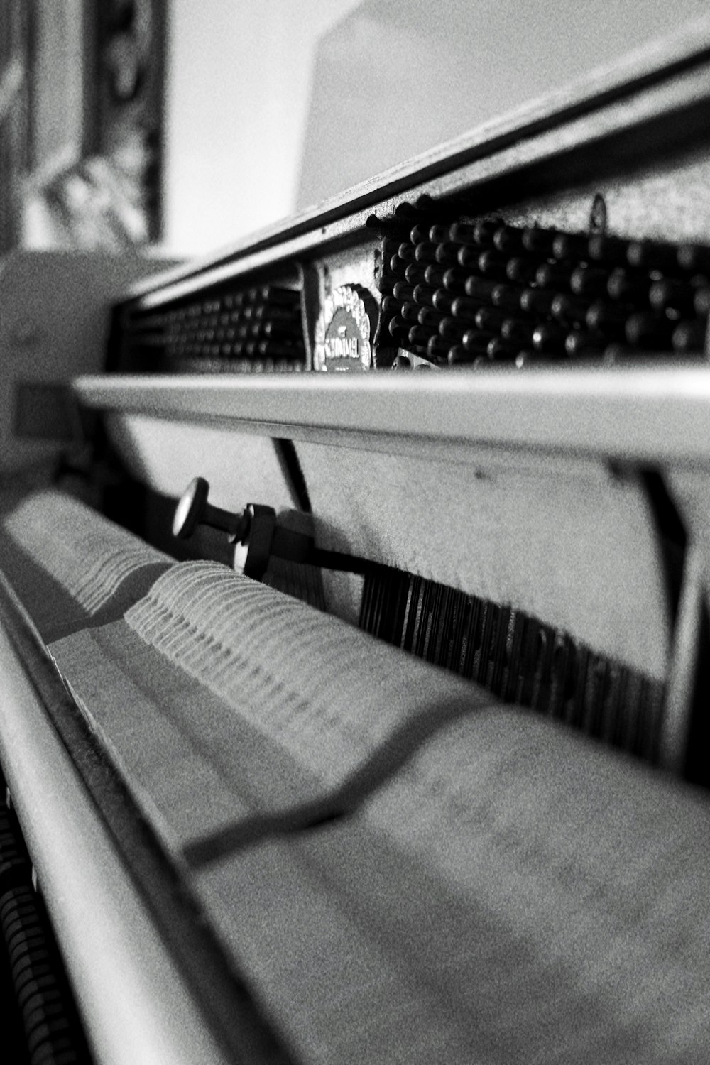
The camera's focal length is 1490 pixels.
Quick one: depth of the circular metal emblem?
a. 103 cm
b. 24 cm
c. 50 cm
a. 103 cm
